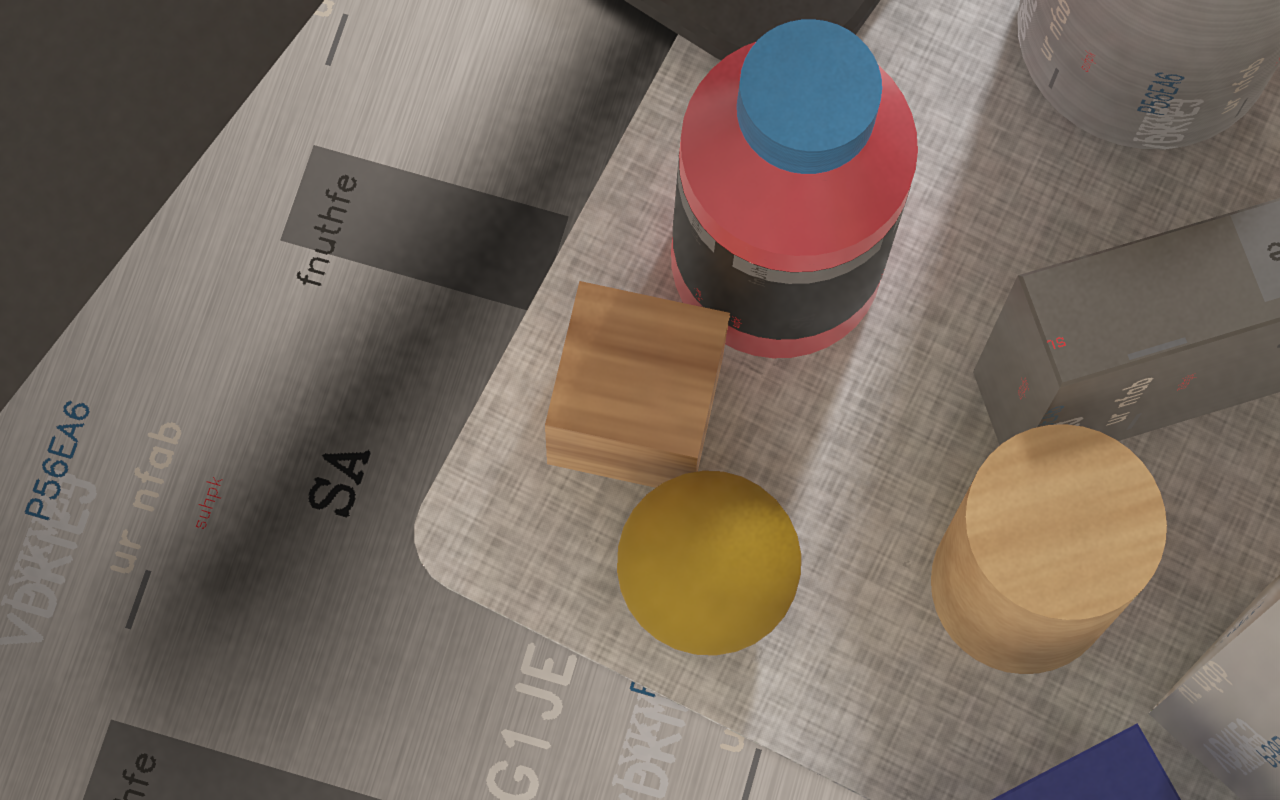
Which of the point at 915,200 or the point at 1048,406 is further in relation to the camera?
the point at 915,200

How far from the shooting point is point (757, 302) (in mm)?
616

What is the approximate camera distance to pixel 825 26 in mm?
562

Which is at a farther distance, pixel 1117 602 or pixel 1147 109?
pixel 1147 109

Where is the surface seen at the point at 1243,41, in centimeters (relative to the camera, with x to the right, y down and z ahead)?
(13.7, -8.1, 60.5)

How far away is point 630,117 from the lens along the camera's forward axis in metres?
0.67

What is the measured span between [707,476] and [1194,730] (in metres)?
0.13

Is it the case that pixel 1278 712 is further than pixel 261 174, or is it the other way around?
pixel 261 174

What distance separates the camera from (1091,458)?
0.58m

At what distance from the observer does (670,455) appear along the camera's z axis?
0.61 m

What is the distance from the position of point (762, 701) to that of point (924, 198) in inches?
5.28

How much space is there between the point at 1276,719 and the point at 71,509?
0.29m

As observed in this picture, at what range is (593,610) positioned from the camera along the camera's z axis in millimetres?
634

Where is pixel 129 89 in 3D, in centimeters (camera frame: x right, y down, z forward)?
(-9.7, -5.9, 50.3)

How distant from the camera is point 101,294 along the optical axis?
0.66 m

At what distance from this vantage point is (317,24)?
0.68 meters

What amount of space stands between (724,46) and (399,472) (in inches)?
5.30
